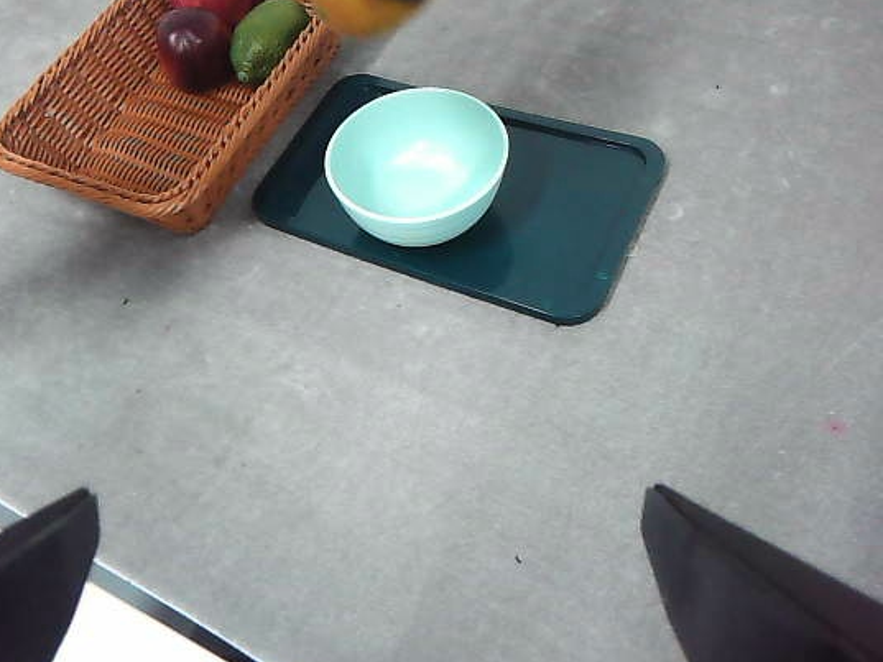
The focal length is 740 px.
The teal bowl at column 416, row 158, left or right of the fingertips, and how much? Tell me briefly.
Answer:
Should be 1.3 in to the right.
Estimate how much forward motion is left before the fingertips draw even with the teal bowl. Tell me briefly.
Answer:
17.1 in more.
